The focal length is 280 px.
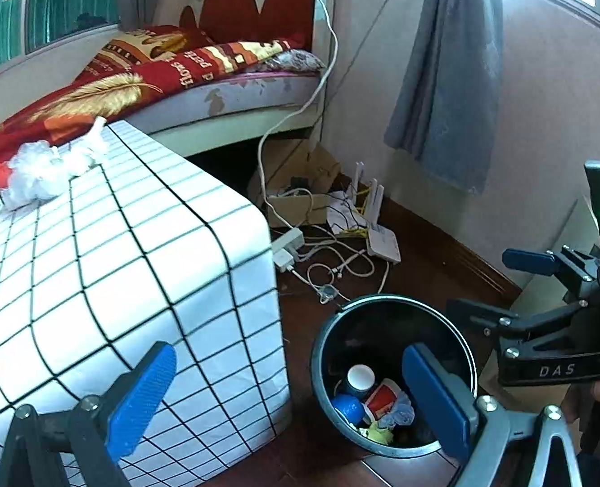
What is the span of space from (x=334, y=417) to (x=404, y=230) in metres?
0.788

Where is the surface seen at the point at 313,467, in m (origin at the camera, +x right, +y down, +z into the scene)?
(0.030, 0.401, 0.375)

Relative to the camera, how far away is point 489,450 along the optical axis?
0.044 meters

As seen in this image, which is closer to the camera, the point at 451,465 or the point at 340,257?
the point at 451,465

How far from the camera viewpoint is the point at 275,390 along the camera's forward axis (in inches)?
11.19

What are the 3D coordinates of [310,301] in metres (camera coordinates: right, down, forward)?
(0.027, 0.145, 0.676)

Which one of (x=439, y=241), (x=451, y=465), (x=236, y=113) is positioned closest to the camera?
(x=451, y=465)

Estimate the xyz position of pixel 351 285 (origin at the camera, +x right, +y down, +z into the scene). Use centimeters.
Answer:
(13.9, 11.2, 72.4)

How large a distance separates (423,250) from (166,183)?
0.845 m

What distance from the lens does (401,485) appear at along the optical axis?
34.2cm

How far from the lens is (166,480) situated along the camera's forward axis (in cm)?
23.0

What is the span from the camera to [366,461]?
0.386 meters

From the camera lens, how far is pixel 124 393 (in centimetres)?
6.7

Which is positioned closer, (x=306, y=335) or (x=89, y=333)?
(x=89, y=333)

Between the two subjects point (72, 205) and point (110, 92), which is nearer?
point (72, 205)

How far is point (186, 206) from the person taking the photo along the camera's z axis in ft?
0.632

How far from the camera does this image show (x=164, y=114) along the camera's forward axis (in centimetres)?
58.2

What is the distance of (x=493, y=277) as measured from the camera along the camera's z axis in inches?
28.68

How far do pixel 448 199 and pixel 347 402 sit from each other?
67.9 cm

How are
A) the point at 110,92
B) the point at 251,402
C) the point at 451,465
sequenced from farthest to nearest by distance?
the point at 110,92
the point at 451,465
the point at 251,402

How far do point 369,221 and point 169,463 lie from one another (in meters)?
0.835

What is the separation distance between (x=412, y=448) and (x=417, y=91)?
2.359ft

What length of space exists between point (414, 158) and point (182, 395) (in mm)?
722
